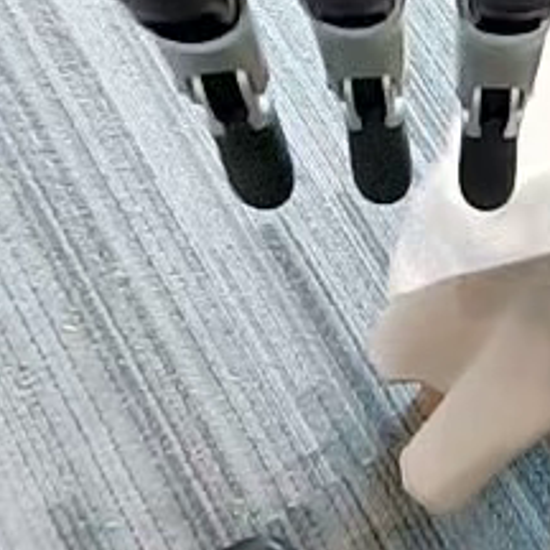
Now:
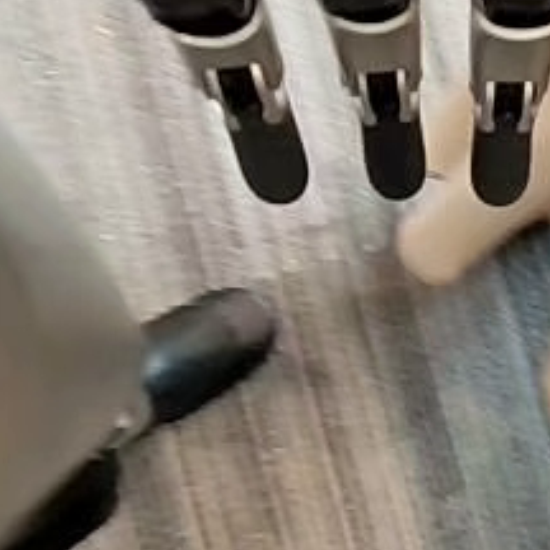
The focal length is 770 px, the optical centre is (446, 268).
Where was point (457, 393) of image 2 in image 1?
out of view
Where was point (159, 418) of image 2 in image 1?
out of view
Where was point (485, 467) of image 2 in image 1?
out of view
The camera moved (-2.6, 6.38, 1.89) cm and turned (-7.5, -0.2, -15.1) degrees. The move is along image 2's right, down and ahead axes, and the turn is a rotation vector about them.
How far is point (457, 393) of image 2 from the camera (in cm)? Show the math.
Same point in image 1: out of view, so can't triangulate
Estimated depth ≈ 58.1 cm
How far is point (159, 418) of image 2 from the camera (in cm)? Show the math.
Same point in image 1: out of view, so can't triangulate
Estimated depth ≈ 50.9 cm
